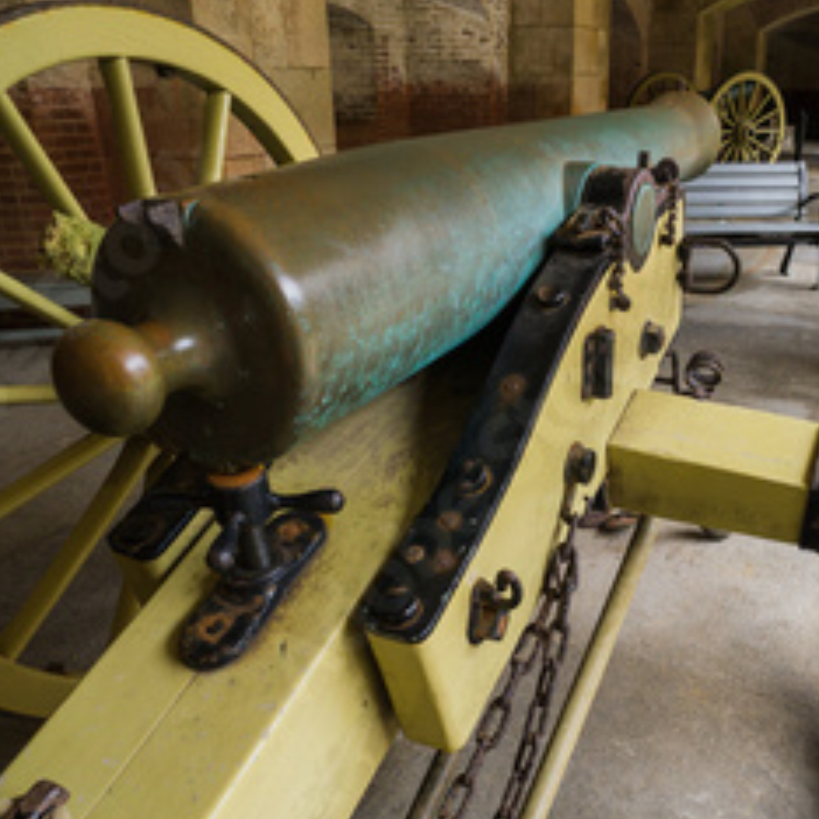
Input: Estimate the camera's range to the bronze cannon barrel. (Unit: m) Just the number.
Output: 1.17
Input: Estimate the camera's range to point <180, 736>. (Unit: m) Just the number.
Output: 1.20
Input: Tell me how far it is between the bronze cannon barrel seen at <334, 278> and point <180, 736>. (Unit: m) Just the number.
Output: 0.55
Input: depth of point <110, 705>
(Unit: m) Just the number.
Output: 1.22
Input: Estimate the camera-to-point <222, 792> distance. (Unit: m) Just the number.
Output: 1.14
